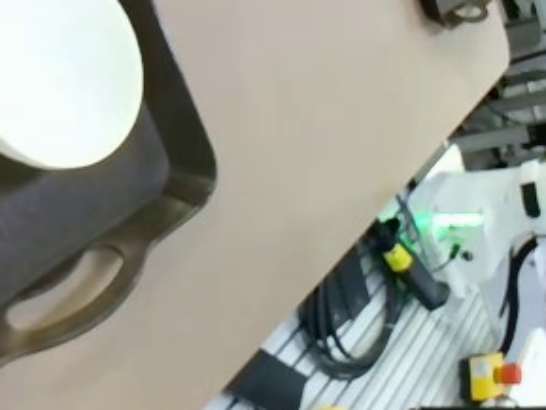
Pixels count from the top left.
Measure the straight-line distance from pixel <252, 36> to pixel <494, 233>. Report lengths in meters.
It's about 0.682 meters.

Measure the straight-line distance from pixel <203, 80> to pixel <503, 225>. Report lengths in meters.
It's about 0.732 meters.

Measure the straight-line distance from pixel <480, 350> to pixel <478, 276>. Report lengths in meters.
It's about 0.187 meters.

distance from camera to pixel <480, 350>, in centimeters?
124.2 centimeters or so.

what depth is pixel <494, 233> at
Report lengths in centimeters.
About 109.2 centimeters from the camera.

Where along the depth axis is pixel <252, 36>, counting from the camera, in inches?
Pixel <252, 36> sits about 22.0 inches away.

